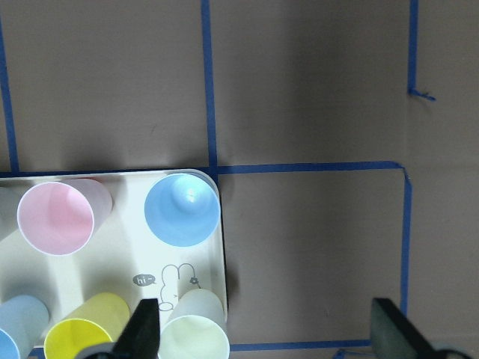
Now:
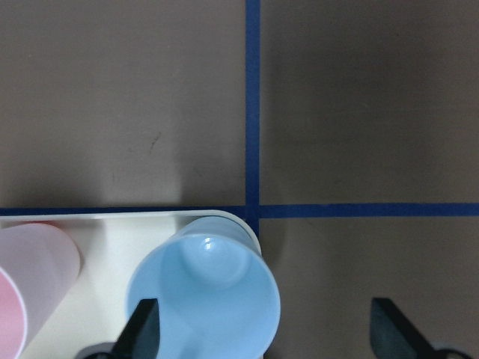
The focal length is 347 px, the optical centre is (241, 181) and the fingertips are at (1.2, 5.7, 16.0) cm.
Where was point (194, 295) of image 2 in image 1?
[180, 217]
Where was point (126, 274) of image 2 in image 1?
[139, 209]
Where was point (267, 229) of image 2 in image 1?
[223, 180]
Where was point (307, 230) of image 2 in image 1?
[247, 181]
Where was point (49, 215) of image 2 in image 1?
[93, 173]
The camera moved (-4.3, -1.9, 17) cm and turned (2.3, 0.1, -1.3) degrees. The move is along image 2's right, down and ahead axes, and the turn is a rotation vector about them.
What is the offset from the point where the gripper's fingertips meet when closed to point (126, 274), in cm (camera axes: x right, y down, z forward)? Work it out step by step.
Match in image 1: (139, 209)
Lens distortion: small
With the camera's turn undone = (139, 209) rotated by (-2.3, -0.1, 1.3) degrees = (137, 221)
Parallax in y = 221 - 274 = -53 px
Pixels from centre = 221 - 181 = 40 px
Depth = (focal length · move down - pixels from centre · move ahead) / parallax = (347 · (-1.9) - 40 · 17) / (-53) = (-659.3 - 680) / (-53) = -1339.3 / (-53) = 25.3 cm
Right of the camera = (x - centre x) · depth / focal length = (126 - 241) · 25.3 / 347 = -8.4 cm
Down from the camera = (y - centre y) · depth / focal length = (274 - 181) · 25.3 / 347 = 6.8 cm
From the fingertips = (right, down, depth) - fingertips = (-8.4, 6.8, 25.3) - (1.2, 5.7, 16.0) = (-9.6, 1.1, 9.3) cm
Between the fingers? no
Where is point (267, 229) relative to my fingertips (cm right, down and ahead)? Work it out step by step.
Match in image 1: (223, 180)
Lens distortion: small
With the camera's turn undone = (223, 180) rotated by (-2.3, -0.1, 1.3) degrees = (222, 194)
Parallax in x = 222 - 267 = -45 px
Pixels from centre = 222 - 241 = -19 px
Depth = (focal length · move right - pixels from centre · move ahead) / parallax = (347 · (-4.3) - (-19) · 17) / (-45) = (-1492.1 - (-323)) / (-45) = -1169.1 / (-45) = 26.0 cm
Right of the camera = (x - centre x) · depth / focal length = (267 - 241) · 26.0 / 347 = 1.9 cm
Down from the camera = (y - centre y) · depth / focal length = (229 - 181) · 26.0 / 347 = 3.6 cm
From the fingertips = (right, down, depth) - fingertips = (1.9, 3.6, 26.0) - (1.2, 5.7, 16.0) = (0.7, -2.1, 10.0) cm
Between the fingers? no
